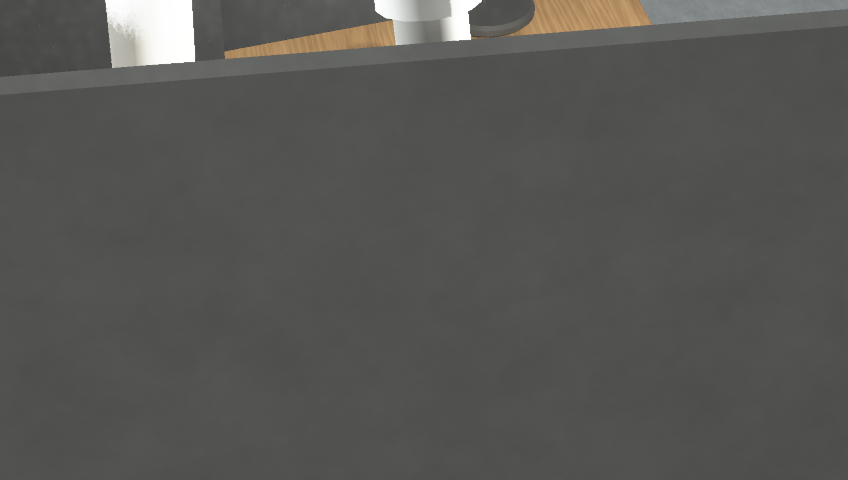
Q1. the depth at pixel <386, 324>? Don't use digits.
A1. one hundred nine centimetres

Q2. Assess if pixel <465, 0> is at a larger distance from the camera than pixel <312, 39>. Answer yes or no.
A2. no

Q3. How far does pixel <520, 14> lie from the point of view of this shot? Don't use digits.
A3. two hundred fourteen centimetres

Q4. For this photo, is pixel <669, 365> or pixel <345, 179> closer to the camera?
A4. pixel <345, 179>

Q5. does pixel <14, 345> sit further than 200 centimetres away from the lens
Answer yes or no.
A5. no

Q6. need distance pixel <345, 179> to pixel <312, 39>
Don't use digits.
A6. one hundred fourteen centimetres

